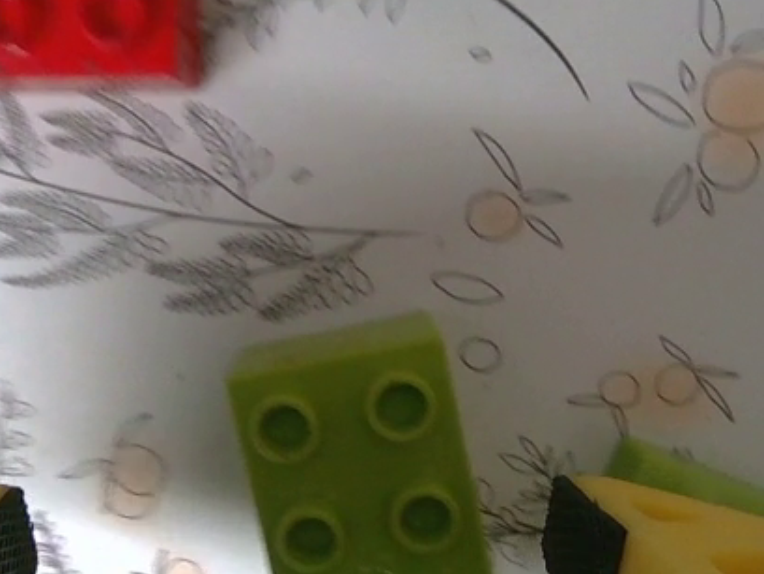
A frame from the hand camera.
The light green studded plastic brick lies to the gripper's right.
